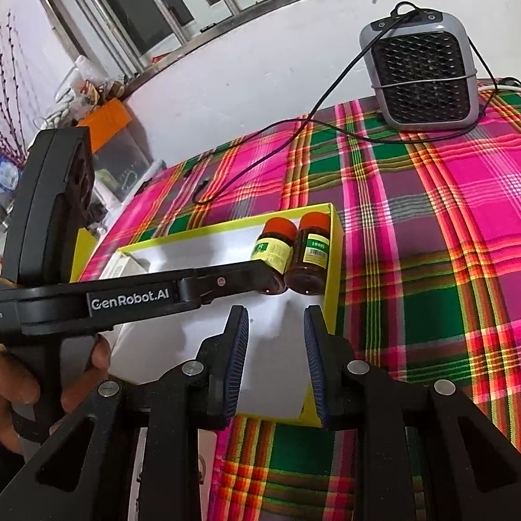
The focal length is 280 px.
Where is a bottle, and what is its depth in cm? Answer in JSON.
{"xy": [305, 277], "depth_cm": 18.0}
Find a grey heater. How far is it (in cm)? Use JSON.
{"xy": [422, 72], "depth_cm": 22.0}
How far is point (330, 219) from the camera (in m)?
0.205
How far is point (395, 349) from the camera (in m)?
0.146
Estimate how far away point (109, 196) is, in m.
0.557
